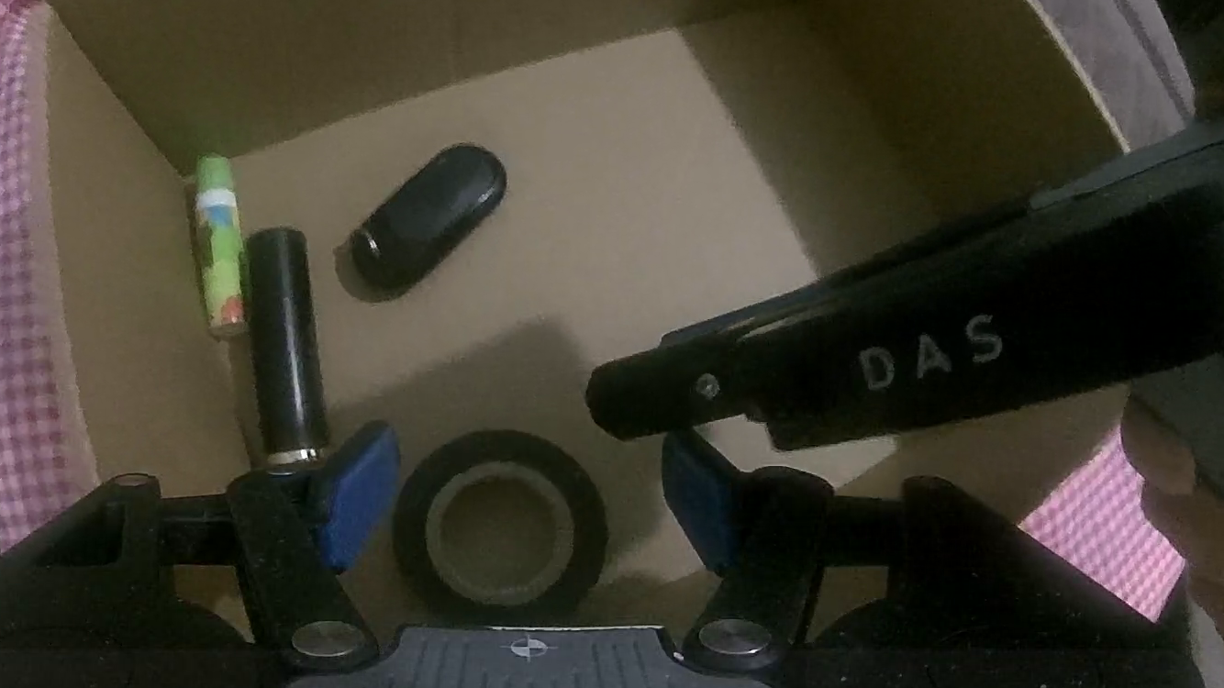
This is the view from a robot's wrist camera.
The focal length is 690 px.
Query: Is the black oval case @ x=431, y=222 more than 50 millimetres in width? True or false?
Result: false
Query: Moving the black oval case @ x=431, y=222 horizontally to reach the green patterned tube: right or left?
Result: left
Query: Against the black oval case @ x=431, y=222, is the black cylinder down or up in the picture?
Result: down
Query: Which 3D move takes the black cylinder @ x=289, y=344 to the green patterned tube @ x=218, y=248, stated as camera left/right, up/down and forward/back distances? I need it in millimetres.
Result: left by 29 millimetres, up by 31 millimetres, forward by 9 millimetres
